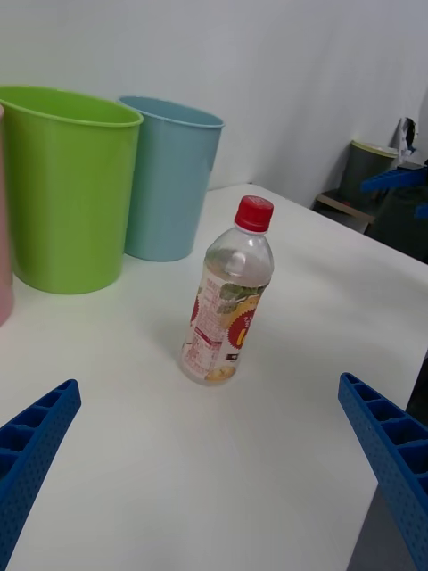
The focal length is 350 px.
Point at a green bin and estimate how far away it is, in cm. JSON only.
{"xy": [61, 192], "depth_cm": 38.5}
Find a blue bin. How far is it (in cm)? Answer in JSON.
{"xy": [169, 178], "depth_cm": 50.3}
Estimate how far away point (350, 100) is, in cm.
133.8
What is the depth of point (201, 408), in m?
0.37
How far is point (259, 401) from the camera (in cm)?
38.9
